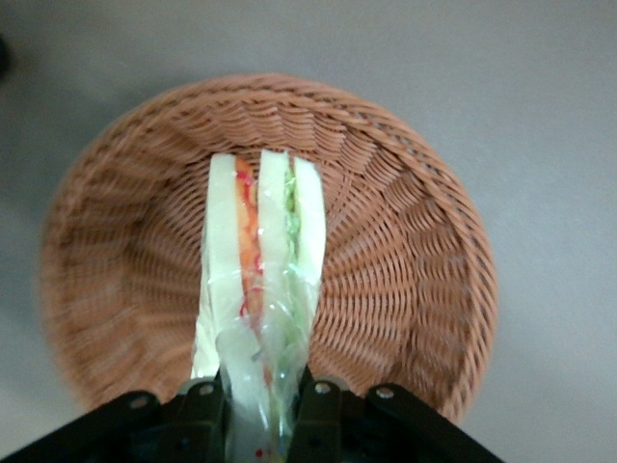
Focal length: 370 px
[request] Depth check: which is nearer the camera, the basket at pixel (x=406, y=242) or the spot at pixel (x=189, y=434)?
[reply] It's the spot at pixel (x=189, y=434).
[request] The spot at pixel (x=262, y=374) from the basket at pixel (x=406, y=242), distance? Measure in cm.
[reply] Close to 17 centimetres.
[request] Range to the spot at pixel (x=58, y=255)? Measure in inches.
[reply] That's 9 inches.
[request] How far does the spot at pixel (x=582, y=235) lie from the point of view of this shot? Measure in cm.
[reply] I'd say 27 centimetres.
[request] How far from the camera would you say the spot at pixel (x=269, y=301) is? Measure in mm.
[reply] About 131 millimetres from the camera.
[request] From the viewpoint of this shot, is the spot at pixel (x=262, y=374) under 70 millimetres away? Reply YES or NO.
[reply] NO
